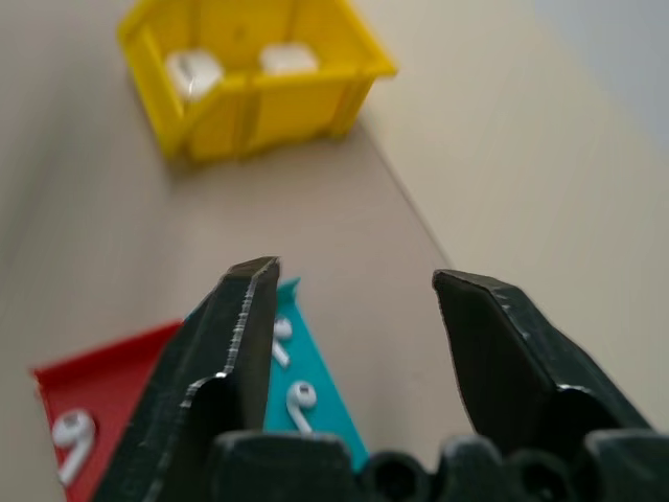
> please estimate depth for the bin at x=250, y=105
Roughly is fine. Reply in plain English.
It's about 0.26 meters away.
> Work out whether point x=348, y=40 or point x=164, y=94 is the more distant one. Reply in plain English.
Point x=348, y=40.
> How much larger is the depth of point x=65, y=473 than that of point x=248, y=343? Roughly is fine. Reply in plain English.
0.12 meters behind.
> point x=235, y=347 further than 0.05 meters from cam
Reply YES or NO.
YES
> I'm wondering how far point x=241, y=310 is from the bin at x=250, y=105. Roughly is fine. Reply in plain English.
My estimate is 0.22 meters.
